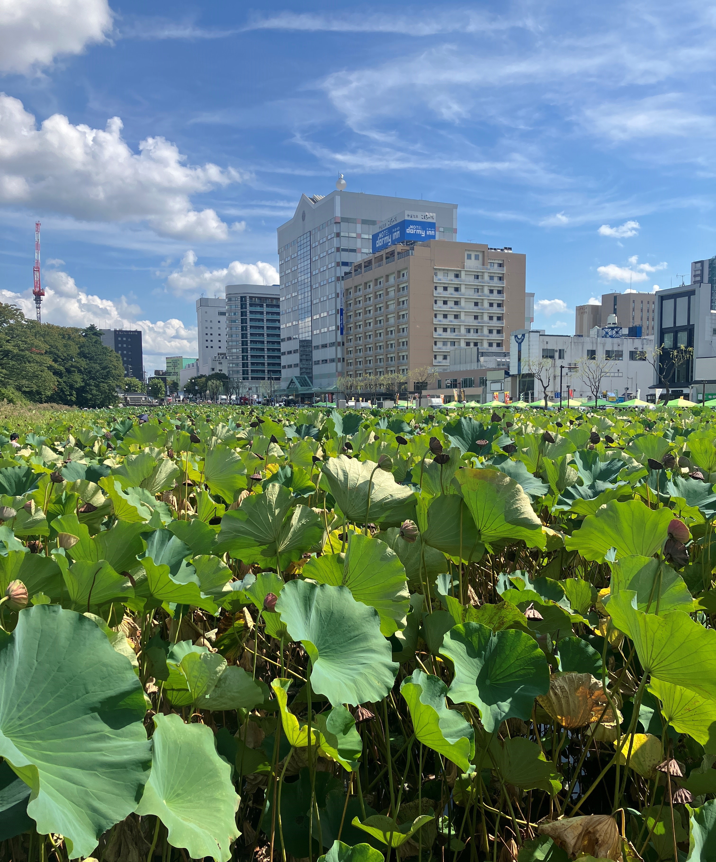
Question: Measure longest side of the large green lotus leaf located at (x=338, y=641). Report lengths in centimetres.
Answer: About 46.4 cm

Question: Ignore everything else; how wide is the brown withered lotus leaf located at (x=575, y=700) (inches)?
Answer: About 9.2 in

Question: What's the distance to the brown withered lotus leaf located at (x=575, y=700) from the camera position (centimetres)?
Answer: About 227.9 cm

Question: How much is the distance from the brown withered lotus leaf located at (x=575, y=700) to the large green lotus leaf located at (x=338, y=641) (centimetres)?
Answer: About 77.0 cm

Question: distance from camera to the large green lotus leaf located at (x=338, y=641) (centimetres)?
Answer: About 227.4 cm

